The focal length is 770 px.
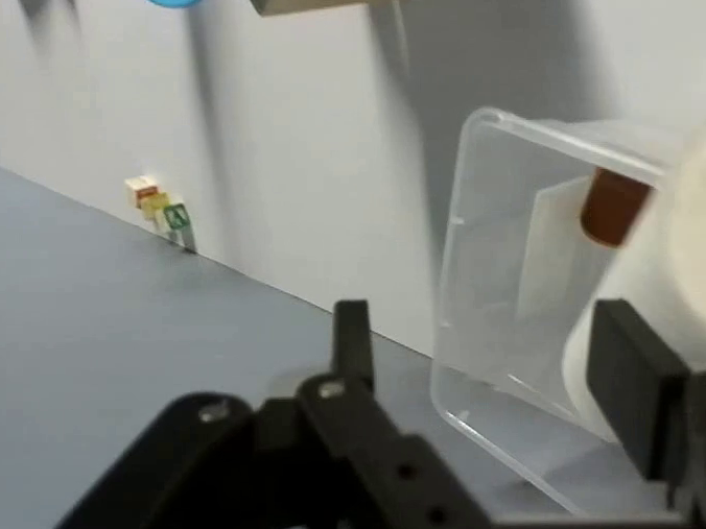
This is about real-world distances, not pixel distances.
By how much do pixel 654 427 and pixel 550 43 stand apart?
400 mm

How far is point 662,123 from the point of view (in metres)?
0.45

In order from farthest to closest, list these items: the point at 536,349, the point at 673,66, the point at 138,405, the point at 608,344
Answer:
the point at 138,405 → the point at 536,349 → the point at 673,66 → the point at 608,344

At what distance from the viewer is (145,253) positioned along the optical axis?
3.255 feet

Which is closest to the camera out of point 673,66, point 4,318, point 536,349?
point 673,66

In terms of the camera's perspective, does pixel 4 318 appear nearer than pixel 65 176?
Yes

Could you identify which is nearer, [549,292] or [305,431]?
[305,431]

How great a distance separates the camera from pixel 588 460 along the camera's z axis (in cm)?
48.7

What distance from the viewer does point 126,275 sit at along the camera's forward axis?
0.93 m

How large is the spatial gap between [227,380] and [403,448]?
0.61 meters

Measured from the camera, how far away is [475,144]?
394 millimetres

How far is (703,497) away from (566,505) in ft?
1.26

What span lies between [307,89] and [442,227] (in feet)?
0.62

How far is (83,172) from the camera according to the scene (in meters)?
1.20

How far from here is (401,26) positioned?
583mm

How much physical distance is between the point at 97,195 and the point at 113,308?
0.39 m

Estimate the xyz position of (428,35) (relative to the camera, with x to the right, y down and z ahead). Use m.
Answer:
(0.056, -0.169, 0.564)

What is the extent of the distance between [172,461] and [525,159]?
35.0 centimetres

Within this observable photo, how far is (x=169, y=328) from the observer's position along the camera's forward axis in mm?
794

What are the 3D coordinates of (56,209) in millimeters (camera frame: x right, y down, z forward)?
(-467, -88, 1200)

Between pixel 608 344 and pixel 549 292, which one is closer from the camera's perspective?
pixel 608 344

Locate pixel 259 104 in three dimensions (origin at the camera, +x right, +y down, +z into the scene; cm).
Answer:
(-9.4, -16.1, 76.6)

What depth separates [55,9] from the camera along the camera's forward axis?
108.1cm
